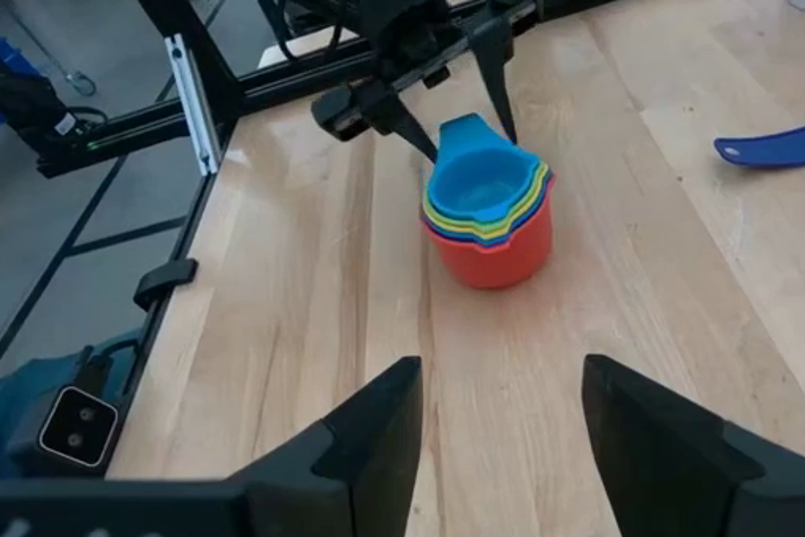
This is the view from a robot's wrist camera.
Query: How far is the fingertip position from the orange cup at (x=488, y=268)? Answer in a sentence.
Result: Measured at the fingertips, my distance to the orange cup at (x=488, y=268) is 0.205 metres.
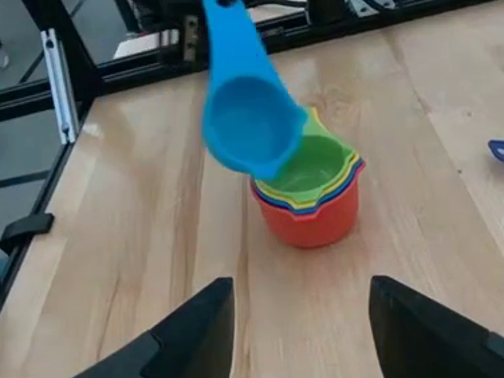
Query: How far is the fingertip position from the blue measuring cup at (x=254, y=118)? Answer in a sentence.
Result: Measured at the fingertips, my distance to the blue measuring cup at (x=254, y=118) is 0.187 metres.
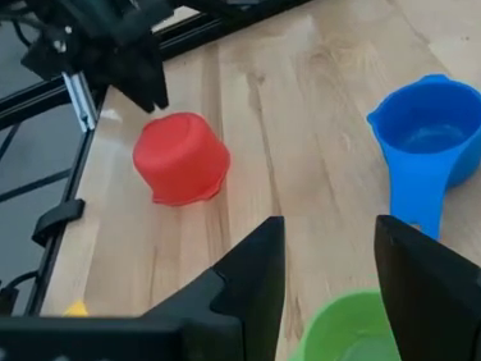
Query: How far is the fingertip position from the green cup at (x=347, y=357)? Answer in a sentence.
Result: Measured at the fingertips, my distance to the green cup at (x=347, y=357) is 0.159 metres.
